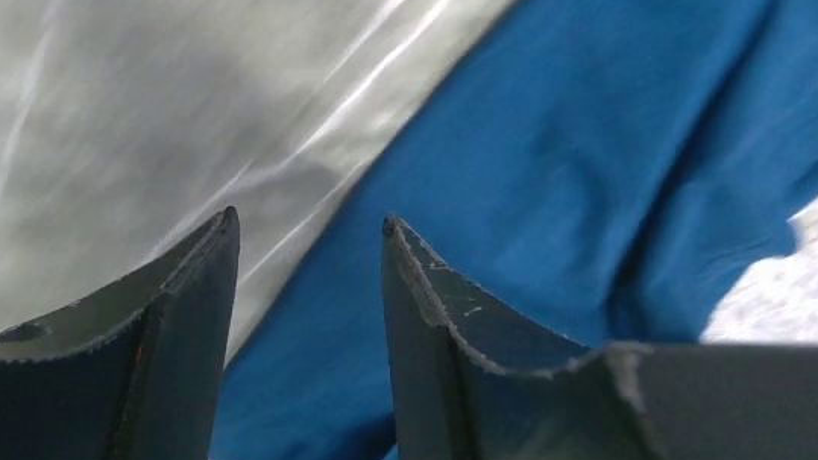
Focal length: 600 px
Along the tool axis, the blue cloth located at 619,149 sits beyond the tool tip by 6.3 cm.
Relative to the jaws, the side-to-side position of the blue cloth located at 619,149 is 11.2 cm to the right.
